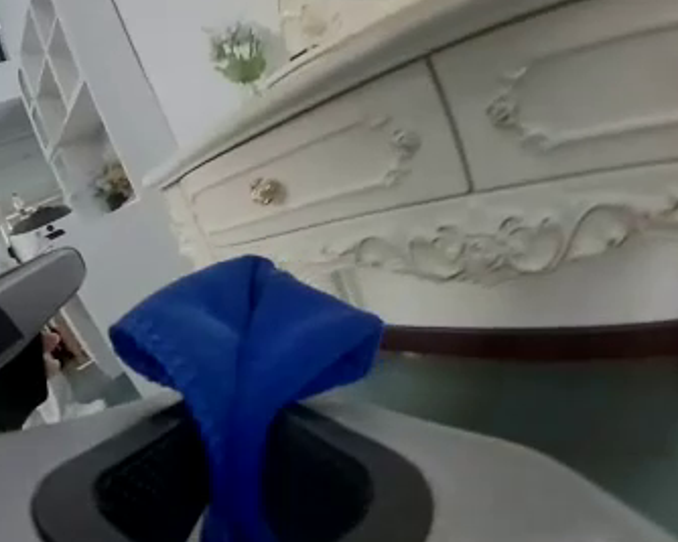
In this image, the depth of the spot at pixel (157,262) is roughly 37.5 inches.
The spot at pixel (201,407) sits 3.1 inches from the camera.
The estimated depth of the spot at pixel (461,216) from the camera is 11.1 inches.
